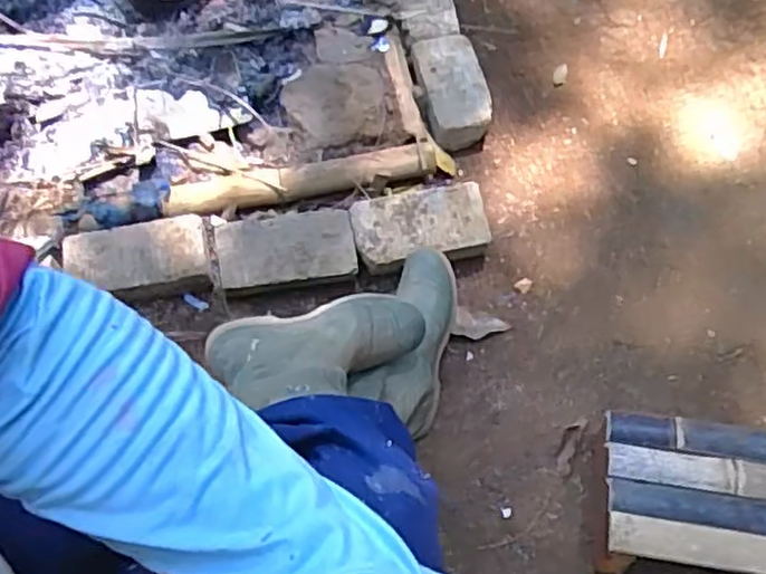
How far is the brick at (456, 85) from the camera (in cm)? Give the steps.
Edges: (439, 36), (468, 147)
Physical span ≈ 20.6 cm
Span in the image = √((468 − 439)² + (147 − 36)²) = 115 px
Focal length ≈ 750 px
Depth = focal length × physical span / span in the image = 750 × 20.6 / 115 = 134.3 cm
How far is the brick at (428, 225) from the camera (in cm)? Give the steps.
Edges: (354, 242), (487, 217)
Physical span ≈ 21.7 cm
Span in the image = √((487 − 354)² + (242 − 217)²) = 135 px
Depth = focal length × physical span / span in the image = 750 × 21.7 / 135 = 120.6 cm
